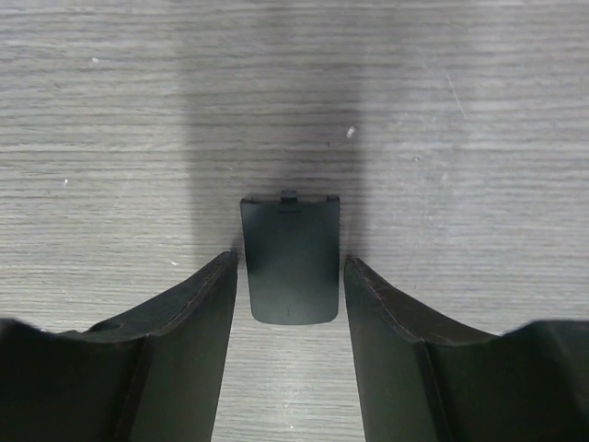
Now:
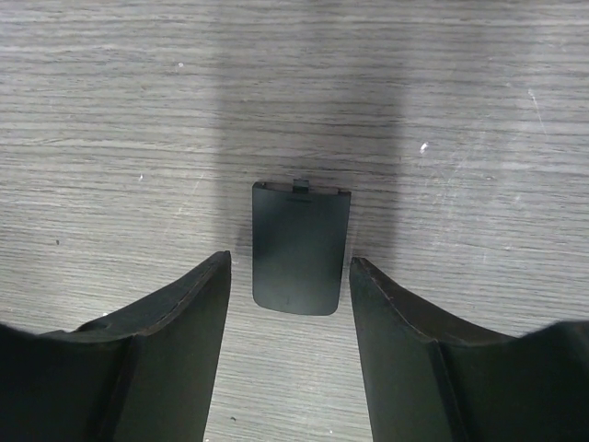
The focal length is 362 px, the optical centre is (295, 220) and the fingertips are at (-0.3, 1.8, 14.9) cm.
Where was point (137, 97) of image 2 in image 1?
[51, 96]
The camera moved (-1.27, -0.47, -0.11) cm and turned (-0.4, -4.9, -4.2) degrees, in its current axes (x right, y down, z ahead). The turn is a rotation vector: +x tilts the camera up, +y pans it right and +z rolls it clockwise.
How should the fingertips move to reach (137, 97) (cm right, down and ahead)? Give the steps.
Same point in image 1: (51, 96)
Lens distortion: small
Corrected for the turn = (51, 96) rotated by (0.4, 4.9, 4.2) degrees = (102, 84)
Shift in x = 102 - 137 = -35 px
Pixels from centre = 102 - 295 = -193 px
Depth = (focal length × move right - pixels from centre × move ahead) / shift = (362 × (-1.27) - (-193) × (-0.11)) / (-35) = (-459.74 - 21.23) / (-35) = -480.97 / (-35) = 13.7 cm
Right of the camera = (x - centre x) × depth / focal length = (137 - 295) × 13.7 / 362 = -6.0 cm
Down from the camera = (y - centre y) × depth / focal length = (97 - 220) × 13.7 / 362 = -4.7 cm
From the fingertips = (right, down, depth) - fingertips = (-6.0, -4.7, 13.7) - (-0.3, 1.8, 14.9) = (-5.7, -6.5, -1.2) cm
Between the fingers? no
